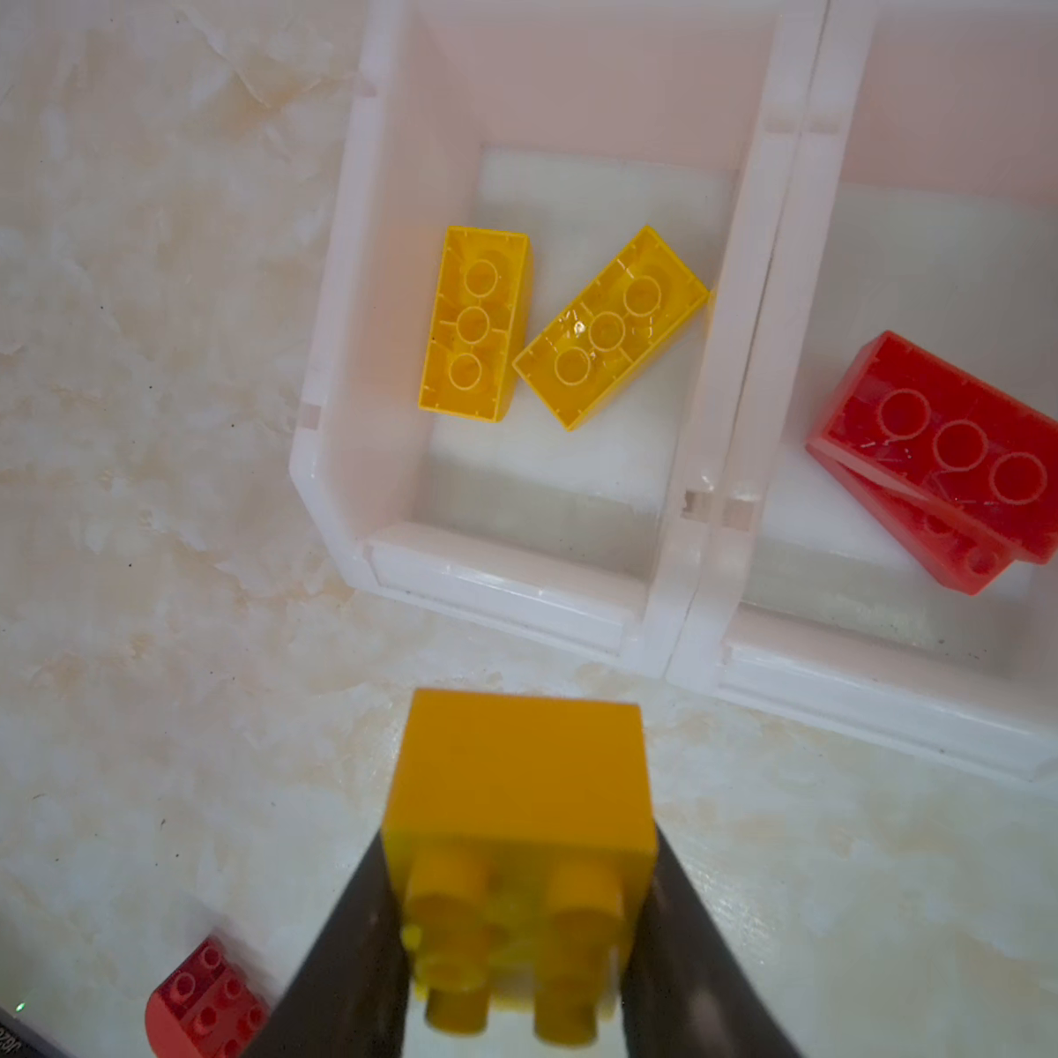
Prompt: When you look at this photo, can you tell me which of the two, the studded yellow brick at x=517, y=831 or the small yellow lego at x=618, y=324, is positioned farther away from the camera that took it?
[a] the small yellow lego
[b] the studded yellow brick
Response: a

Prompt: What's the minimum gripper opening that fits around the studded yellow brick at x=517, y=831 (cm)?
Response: 3.1 centimeters

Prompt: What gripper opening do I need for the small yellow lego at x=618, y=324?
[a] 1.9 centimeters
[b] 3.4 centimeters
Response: b

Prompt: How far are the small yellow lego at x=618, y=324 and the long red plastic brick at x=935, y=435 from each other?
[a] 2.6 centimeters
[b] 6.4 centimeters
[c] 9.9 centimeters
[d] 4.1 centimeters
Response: c

